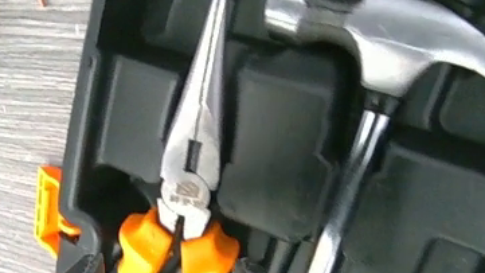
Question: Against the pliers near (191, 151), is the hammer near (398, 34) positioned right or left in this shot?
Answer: right

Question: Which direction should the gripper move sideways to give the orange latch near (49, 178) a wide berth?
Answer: right

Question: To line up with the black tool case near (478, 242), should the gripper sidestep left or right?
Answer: right

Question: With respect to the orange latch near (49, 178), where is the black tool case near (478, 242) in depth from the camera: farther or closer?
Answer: closer

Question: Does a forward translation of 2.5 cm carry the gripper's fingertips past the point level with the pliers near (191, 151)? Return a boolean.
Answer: false

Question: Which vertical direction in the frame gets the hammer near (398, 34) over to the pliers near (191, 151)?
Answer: down

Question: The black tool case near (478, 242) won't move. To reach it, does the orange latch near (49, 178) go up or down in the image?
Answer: down

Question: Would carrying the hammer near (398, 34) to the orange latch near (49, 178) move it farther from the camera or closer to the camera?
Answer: farther

